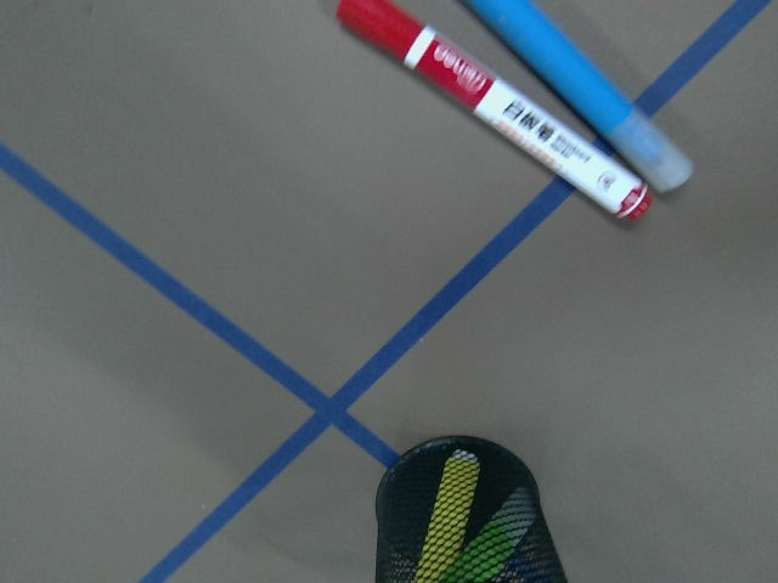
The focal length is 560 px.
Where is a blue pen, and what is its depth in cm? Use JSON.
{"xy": [517, 21], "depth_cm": 20.8}
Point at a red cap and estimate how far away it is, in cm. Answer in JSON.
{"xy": [377, 21], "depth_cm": 21.0}
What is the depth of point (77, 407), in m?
0.272
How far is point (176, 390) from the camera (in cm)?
26.8
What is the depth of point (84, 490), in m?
0.287
